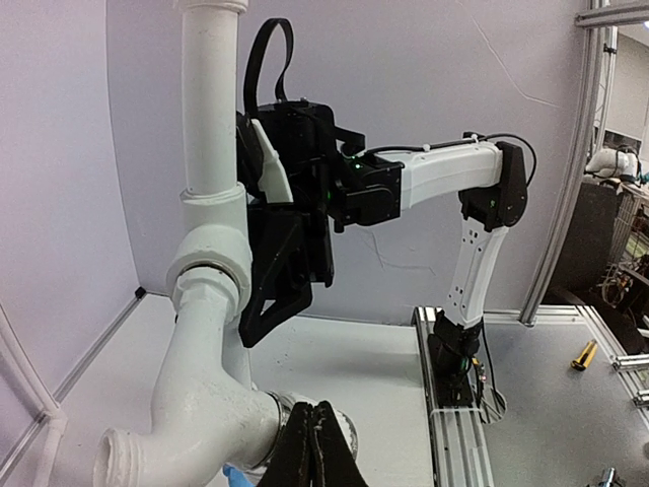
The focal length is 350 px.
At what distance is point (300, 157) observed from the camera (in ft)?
0.948

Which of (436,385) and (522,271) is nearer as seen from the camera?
(436,385)

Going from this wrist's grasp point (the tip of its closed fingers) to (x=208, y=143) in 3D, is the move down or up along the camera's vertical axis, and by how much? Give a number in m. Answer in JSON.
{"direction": "up", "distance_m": 0.092}

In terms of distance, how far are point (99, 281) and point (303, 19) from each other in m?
0.727

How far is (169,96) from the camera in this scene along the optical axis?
2.151 ft

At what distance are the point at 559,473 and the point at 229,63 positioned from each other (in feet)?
2.333

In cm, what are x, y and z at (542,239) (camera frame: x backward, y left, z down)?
(-69.2, -52.9, 0.6)

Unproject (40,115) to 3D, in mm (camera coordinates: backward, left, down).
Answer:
(-473, 515, -228)

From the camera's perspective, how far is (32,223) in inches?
19.51

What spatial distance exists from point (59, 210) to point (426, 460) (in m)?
0.826

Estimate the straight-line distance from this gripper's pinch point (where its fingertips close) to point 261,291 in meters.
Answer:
0.099

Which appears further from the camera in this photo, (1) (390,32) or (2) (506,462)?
(1) (390,32)

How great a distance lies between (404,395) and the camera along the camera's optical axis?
0.605 metres

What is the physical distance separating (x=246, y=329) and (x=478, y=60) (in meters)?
0.637

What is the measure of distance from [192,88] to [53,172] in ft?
2.032

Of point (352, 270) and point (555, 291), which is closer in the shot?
point (352, 270)

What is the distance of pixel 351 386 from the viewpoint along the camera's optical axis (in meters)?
0.628

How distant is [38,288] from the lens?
51.3 centimetres

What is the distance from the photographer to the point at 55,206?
551 mm

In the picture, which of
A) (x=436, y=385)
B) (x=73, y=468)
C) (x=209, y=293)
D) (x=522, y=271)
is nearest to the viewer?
(x=209, y=293)

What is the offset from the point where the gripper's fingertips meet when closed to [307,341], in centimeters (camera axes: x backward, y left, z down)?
(-64.8, 1.9, 17.8)

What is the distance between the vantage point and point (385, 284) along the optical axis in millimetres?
790

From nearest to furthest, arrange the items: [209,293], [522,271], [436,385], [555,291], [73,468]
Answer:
[209,293] → [73,468] → [436,385] → [522,271] → [555,291]

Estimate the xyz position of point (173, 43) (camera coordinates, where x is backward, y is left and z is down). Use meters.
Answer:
(-0.600, 0.296, -0.404)

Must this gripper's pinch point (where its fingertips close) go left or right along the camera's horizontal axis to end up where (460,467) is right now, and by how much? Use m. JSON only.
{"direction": "right", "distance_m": 0.234}

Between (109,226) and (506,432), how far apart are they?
960 millimetres

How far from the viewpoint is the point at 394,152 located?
35.6 cm
